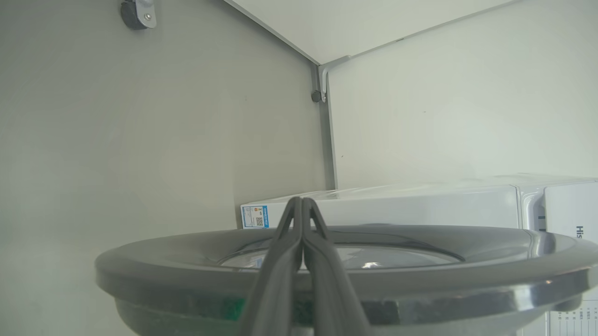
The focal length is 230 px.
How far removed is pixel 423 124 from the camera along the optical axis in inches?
35.02

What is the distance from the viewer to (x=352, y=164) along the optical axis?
1056mm

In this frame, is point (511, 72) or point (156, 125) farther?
point (511, 72)

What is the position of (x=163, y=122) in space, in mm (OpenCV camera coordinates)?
(-331, -136, 546)

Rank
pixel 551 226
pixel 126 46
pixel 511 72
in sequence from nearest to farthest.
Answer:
pixel 551 226
pixel 126 46
pixel 511 72

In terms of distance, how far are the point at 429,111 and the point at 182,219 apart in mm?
931

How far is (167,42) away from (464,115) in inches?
38.62

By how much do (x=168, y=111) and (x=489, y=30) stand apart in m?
1.067

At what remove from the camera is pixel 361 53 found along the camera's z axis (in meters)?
0.990

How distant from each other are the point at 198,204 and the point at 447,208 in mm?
587

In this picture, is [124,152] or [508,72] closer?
[124,152]

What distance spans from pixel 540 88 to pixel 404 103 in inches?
16.62

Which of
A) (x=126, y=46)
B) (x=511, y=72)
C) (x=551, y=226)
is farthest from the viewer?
(x=511, y=72)

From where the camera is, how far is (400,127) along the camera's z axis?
3.076 ft

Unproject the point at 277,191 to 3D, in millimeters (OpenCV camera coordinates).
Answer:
(-91, 52, 923)

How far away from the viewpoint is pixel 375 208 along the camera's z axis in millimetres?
497

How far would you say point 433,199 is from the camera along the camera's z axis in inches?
17.32

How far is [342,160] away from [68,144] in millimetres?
929

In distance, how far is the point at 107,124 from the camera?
0.439m

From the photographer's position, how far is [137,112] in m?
0.493

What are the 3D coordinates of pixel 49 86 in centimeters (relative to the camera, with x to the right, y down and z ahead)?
(-42.8, -15.8, 36.0)

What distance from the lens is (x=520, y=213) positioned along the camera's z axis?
0.371 m

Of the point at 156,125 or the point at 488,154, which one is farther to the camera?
the point at 488,154
